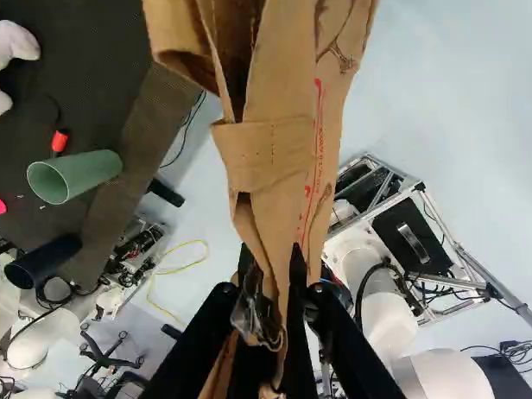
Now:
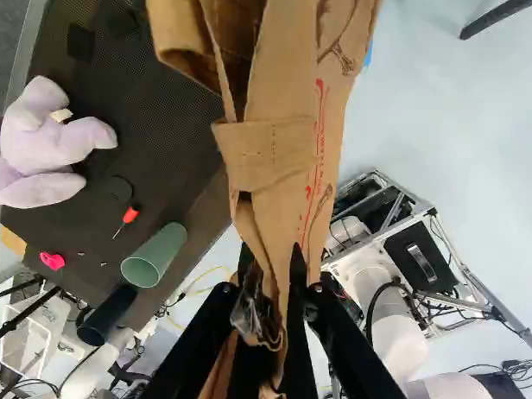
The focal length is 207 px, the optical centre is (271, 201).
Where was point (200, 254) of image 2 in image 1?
[140, 190]
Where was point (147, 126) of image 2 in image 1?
[67, 30]
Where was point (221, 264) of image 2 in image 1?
[198, 239]
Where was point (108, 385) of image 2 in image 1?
[89, 370]
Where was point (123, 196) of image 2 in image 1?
[51, 119]
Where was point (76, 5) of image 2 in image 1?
out of view
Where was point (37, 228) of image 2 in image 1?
out of view
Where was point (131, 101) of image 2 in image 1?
[52, 3]
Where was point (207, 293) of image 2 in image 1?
[186, 271]
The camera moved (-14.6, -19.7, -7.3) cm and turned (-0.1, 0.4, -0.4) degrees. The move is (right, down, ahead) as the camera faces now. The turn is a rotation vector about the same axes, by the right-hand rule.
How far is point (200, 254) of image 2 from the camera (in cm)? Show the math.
In image 1: (140, 190)
Lens distortion: small
Without the rotation = (140, 190) rotated by (0.1, -0.4, 0.4) degrees = (138, 189)
Shift in y = 189 - 254 = -65 px
Pixels from centre = 189 - 201 = -12 px
Depth = (focal length * move down - pixels from centre * move ahead) / shift = (207 * (-19.7) - (-12) * (-7.3)) / (-65) = (-4077.9 - 87.6) / (-65) = -4165.5 / (-65) = 64.1 cm
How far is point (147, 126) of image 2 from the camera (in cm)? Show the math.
In image 1: (67, 30)
Lens distortion: too large to triangulate
Estimated depth ≈ 49.9 cm
